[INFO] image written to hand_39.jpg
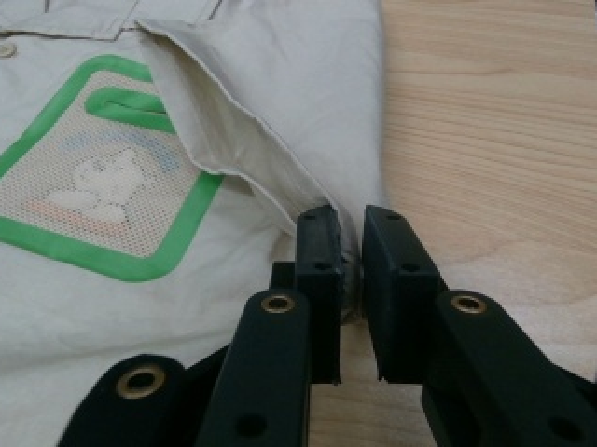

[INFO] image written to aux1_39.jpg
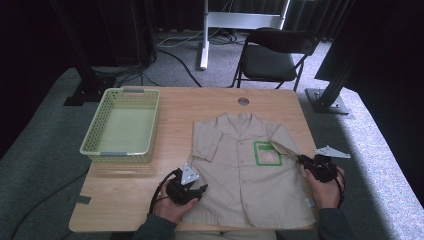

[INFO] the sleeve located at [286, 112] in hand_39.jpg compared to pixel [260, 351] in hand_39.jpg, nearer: pixel [260, 351] in hand_39.jpg
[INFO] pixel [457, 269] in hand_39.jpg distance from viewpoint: 13.2 cm
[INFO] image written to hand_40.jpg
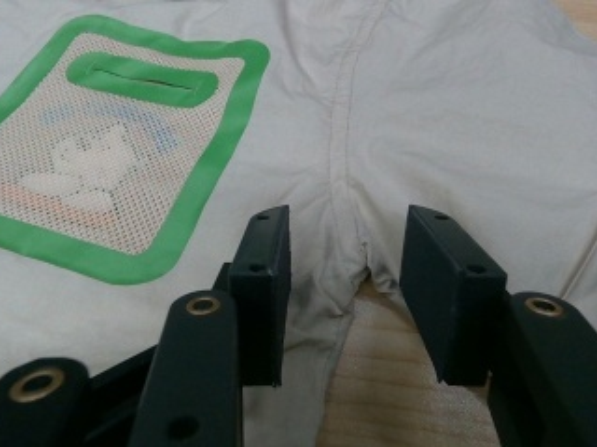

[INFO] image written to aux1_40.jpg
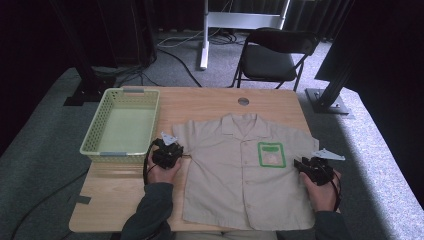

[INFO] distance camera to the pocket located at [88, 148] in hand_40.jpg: 13.4 cm
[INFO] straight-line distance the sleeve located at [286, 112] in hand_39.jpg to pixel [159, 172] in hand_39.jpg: 5.4 cm
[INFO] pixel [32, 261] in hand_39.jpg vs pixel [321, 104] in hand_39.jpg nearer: pixel [32, 261] in hand_39.jpg
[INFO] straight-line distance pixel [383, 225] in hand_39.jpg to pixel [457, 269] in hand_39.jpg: 5.4 cm
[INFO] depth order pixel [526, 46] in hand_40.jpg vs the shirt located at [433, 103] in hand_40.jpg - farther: pixel [526, 46] in hand_40.jpg
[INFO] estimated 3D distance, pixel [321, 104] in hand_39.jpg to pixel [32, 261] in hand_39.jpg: 11.7 cm
